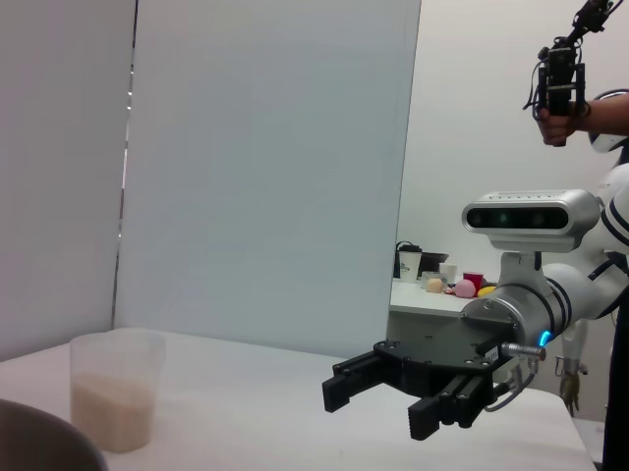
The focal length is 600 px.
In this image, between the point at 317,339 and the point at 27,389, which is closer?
the point at 27,389

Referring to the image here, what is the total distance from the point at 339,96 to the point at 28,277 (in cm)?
43.9

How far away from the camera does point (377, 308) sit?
0.79m

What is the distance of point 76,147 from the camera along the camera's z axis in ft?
2.44

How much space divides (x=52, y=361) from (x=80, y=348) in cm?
24.2

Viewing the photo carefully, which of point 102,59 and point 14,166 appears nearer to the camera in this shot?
point 14,166

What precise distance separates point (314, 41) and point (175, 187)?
0.899 ft

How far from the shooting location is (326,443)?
0.51m

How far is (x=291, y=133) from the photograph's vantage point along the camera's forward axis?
0.80m

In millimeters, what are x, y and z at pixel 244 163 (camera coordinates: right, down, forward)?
(-87, -102, 815)

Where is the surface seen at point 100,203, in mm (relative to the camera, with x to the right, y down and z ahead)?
(-275, -46, 801)

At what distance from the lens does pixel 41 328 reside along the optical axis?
713 millimetres

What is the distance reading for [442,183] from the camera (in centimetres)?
216.5

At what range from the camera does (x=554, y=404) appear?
667 millimetres

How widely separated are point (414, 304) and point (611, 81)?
1046 mm

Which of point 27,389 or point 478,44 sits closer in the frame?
point 27,389

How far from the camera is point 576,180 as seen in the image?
2.07 m
